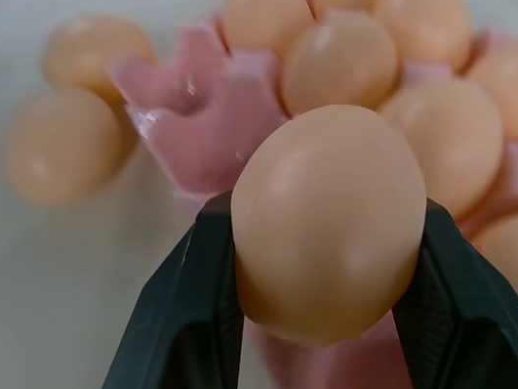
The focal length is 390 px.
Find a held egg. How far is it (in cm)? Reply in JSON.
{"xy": [328, 220], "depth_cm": 6.3}
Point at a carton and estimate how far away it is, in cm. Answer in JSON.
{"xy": [206, 119], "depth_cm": 13.0}
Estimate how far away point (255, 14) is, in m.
0.146
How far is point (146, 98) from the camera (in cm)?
14.7
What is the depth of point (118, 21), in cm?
16.7
